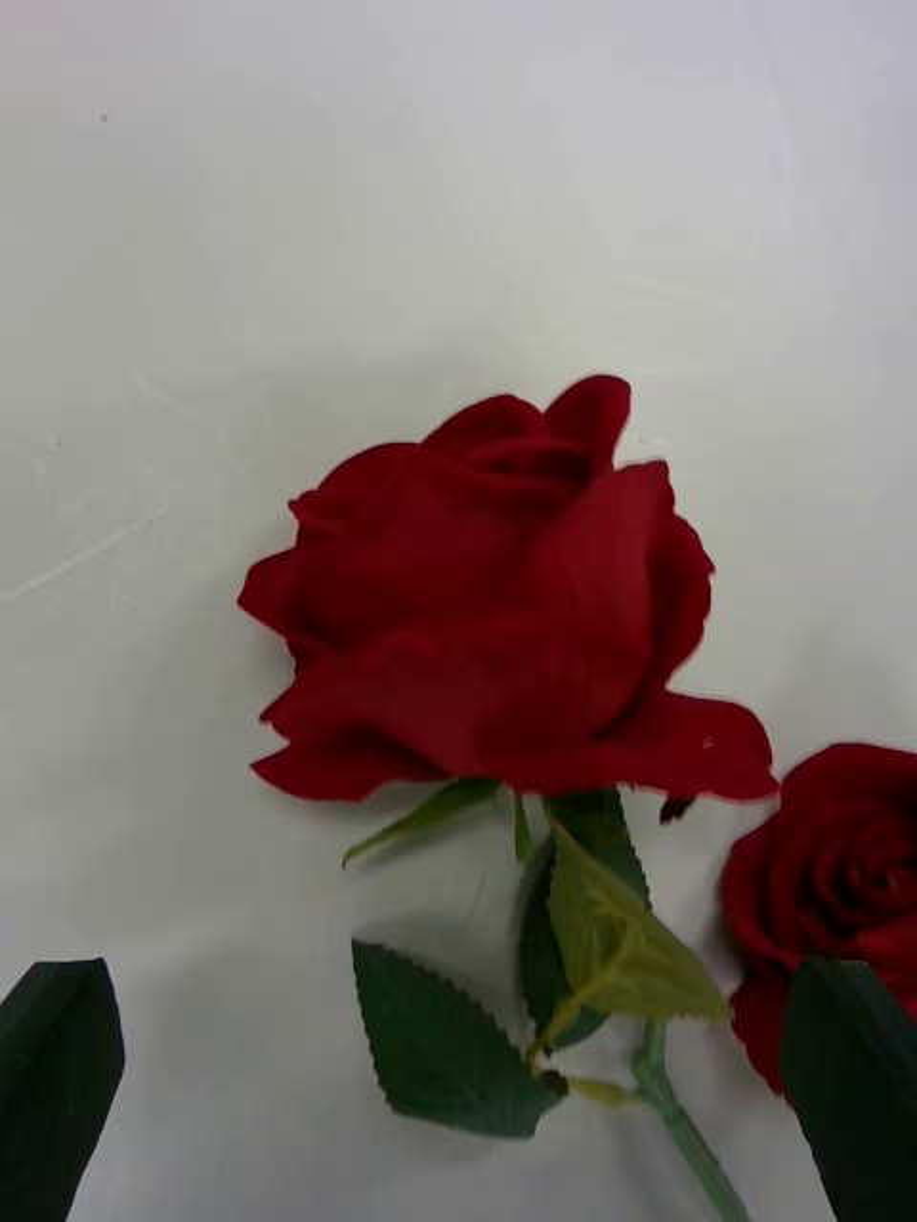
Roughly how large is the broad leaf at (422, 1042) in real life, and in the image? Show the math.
True span ≈ 4.8 cm
Edges: (353, 968), (509, 1136)
Span in the image = √((509 - 353)² + (1136 - 968)²) = 229 px
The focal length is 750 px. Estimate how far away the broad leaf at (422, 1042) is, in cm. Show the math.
Depth = focal length × true span / span in the image = 750 × 4.8 / 229 = 15.7 cm
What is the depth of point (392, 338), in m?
0.174
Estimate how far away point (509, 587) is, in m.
0.109
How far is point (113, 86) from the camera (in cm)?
15.7
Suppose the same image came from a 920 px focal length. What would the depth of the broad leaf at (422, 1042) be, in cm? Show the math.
Depth = focal length × true span / span in the image = 920 × 4.8 / 229 = 19.3 cm
